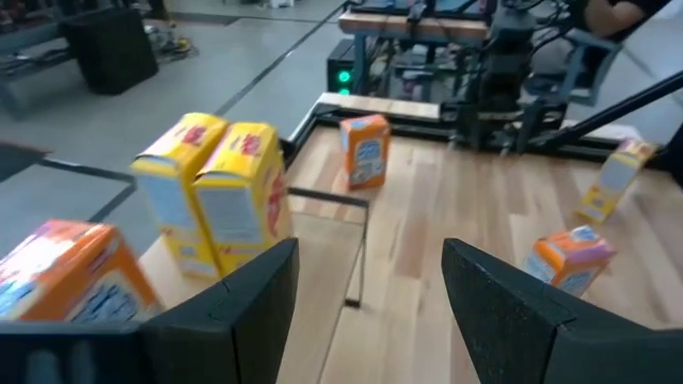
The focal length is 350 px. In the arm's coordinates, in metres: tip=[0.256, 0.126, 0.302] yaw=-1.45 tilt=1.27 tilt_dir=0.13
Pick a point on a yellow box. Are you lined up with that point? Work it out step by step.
Yellow box: at (240, 185)
Spot straight below the gripper: below the picture
Error right in the picture ≈ -0.077 m
Error up in the picture ≈ 0.100 m
Picture right, in the arm's axes = (cos(yaw), sin(yaw)) = (cos(-1.45), sin(-1.45)) = (0.121, -0.993)
Picture up, in the arm's axes = (-sin(yaw), cos(yaw)) = (0.993, 0.121)
Move = error right × picture right + error up × picture up = -0.077 × (0.121, -0.993) + 0.100 × (0.993, 0.121) = (0.090, 0.089) m
Target = tip + move = (0.256, 0.126) + (0.090, 0.089) = (0.346, 0.215) m
Length of the move = √(0.090² + 0.089²) = 0.127 m
Lined up (within 0.02 m)? 0.127 ≥ 0.02, so no
